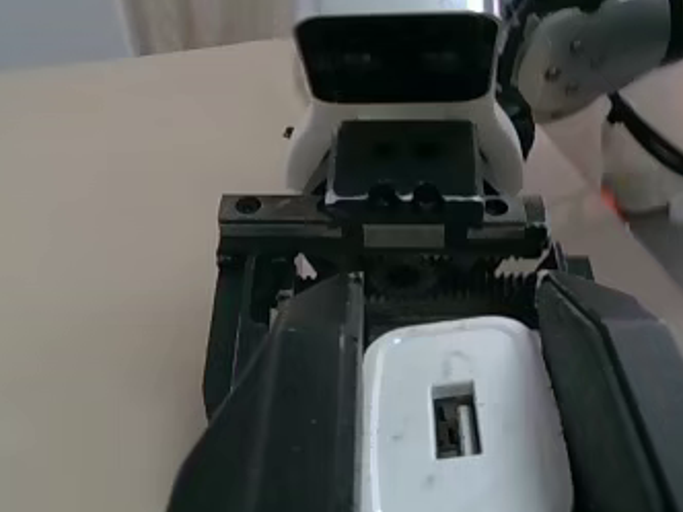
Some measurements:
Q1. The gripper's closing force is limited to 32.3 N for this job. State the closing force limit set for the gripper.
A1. The gripper's closing force limit is 32.3 N.

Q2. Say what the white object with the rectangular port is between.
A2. The two black gripper fingers

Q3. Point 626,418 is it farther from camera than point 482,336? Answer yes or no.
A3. No

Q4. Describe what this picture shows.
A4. A black robot gripper holds a white, rounded object with a USB-style port above a pale surface, with part of a robot arm visible in the background.

